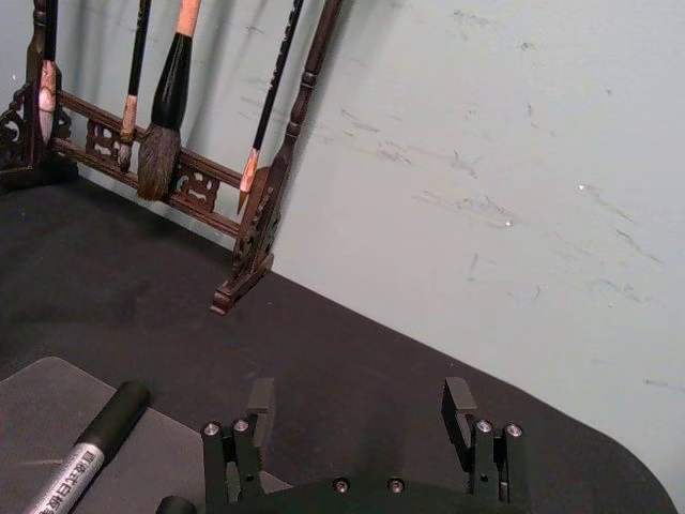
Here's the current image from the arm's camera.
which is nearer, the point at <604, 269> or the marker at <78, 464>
the marker at <78, 464>
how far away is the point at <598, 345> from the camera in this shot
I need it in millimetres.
about 379 mm
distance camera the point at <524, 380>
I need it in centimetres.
about 41.3 cm
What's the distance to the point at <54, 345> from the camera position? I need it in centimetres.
about 27.8 cm
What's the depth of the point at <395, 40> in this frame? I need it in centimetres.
about 34.2 cm
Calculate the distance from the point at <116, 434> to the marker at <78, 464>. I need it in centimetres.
about 2.3 cm
